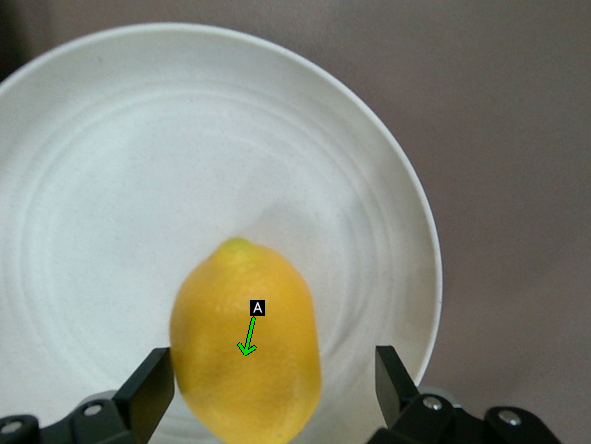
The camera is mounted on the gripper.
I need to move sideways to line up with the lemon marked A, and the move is 9 mm to the left.
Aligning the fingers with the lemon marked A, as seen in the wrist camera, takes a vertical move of 13 mm up.
